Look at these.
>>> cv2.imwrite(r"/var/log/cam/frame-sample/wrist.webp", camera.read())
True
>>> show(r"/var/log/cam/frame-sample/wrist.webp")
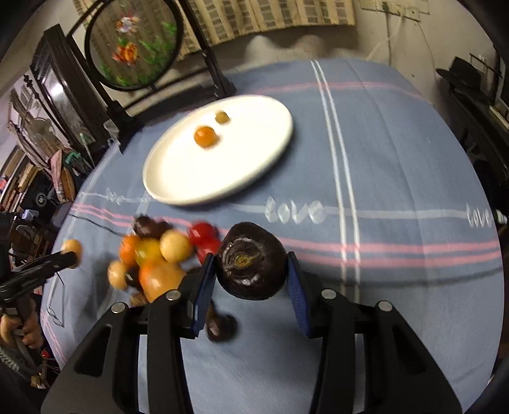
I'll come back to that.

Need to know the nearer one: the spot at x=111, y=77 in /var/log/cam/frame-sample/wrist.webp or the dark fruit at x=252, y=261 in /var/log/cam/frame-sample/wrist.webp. The dark fruit at x=252, y=261 in /var/log/cam/frame-sample/wrist.webp
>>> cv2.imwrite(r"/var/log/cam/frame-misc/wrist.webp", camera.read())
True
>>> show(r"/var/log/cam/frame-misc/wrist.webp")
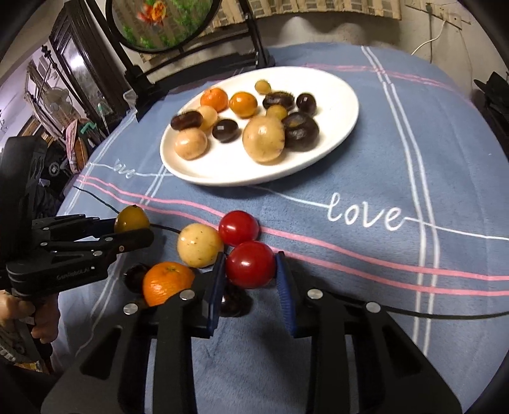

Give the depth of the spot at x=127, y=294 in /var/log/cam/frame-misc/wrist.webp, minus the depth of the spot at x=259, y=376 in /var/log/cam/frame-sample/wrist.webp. 45 mm
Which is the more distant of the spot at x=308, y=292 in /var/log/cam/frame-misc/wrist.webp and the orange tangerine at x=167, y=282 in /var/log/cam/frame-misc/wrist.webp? The orange tangerine at x=167, y=282 in /var/log/cam/frame-misc/wrist.webp
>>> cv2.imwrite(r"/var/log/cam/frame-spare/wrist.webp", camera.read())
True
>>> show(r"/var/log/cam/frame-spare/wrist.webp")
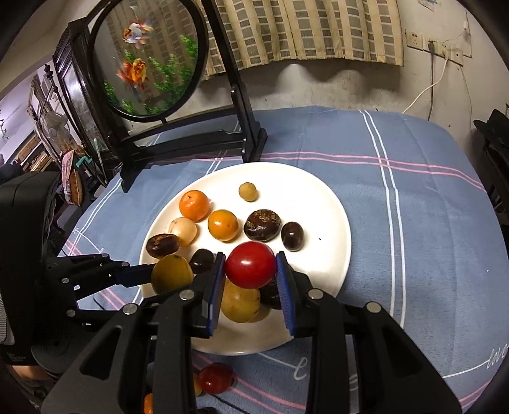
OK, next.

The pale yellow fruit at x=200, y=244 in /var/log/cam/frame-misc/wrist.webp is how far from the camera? 142 mm
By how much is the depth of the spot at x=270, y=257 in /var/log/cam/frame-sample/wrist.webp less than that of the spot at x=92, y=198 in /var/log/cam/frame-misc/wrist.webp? 183 mm
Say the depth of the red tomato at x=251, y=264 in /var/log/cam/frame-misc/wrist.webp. 108 mm
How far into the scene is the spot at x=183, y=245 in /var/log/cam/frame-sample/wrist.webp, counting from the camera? 203 mm
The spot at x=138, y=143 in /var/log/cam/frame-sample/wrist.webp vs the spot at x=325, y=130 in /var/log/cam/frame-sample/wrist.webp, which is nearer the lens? The spot at x=325, y=130 in /var/log/cam/frame-sample/wrist.webp
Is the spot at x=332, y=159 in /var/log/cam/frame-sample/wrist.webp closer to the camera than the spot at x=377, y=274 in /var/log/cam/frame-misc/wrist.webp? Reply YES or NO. NO
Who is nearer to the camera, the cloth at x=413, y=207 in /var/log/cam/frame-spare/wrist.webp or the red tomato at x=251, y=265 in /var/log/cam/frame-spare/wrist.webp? The red tomato
